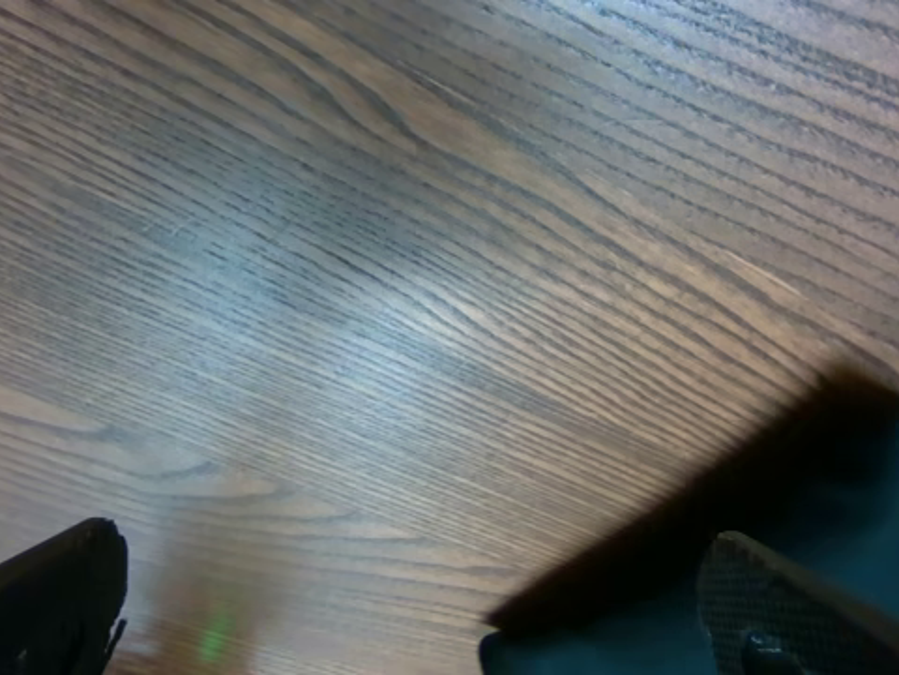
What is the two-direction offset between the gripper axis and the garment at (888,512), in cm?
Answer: It's 17 centimetres right and 8 centimetres down in the gripper's frame.
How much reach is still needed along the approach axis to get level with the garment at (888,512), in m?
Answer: That'd be 0.10 metres.
